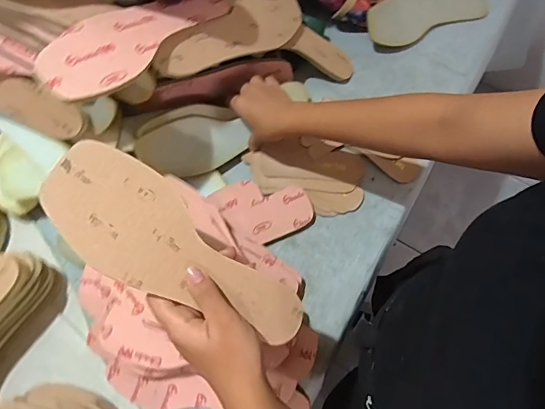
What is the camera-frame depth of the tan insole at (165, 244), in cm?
35.0
